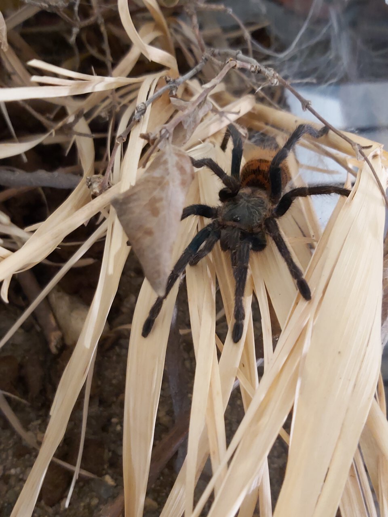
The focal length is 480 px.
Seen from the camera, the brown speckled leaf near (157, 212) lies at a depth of 17.5 centimetres.
